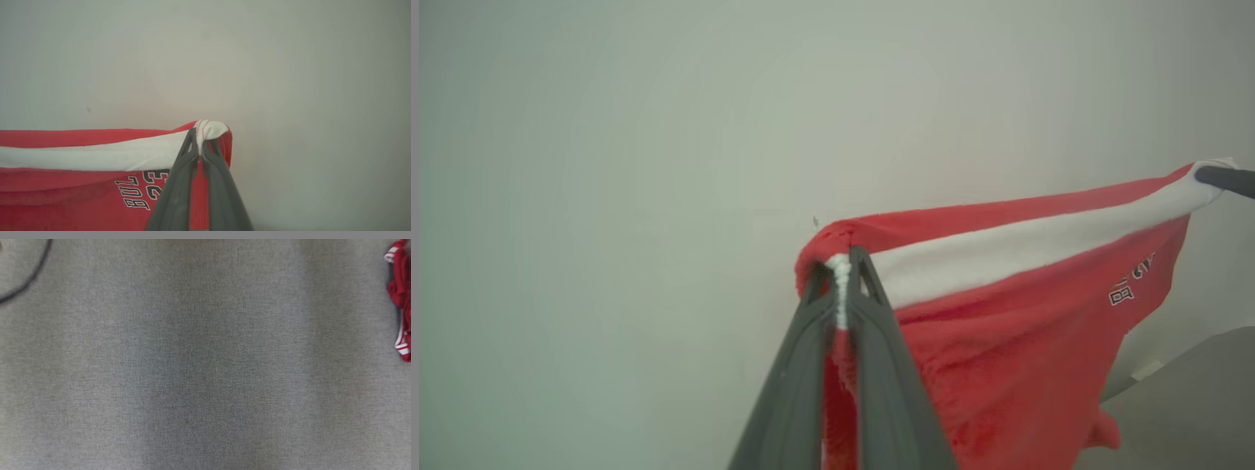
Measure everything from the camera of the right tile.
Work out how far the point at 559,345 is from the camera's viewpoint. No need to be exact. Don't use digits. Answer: Two hundred thirty-three millimetres.
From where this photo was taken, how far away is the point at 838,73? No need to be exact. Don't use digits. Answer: Two hundred forty-eight millimetres.
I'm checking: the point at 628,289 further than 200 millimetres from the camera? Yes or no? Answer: Yes.
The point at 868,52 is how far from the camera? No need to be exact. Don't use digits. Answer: Two hundred fifty millimetres.
